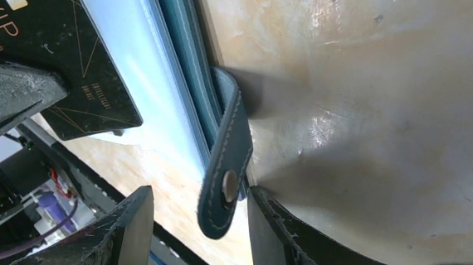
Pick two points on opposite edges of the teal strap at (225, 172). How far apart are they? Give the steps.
Real size ≈ 4.7 cm
Opposite edges: (217, 238), (236, 84)
Size in pixels = √((236 - 217)² + (238 - 84)²) = 155 px
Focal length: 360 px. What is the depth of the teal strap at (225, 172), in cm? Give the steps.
Distance from the camera = focal length · real size / size in pixels = 360 · 4.7 / 155 = 10.9 cm
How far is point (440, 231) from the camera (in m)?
0.09
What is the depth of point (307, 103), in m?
0.10
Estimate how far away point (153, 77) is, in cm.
13.6
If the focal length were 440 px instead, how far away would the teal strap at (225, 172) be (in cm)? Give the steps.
Distance from the camera = focal length · real size / size in pixels = 440 · 4.7 / 155 = 13.3 cm
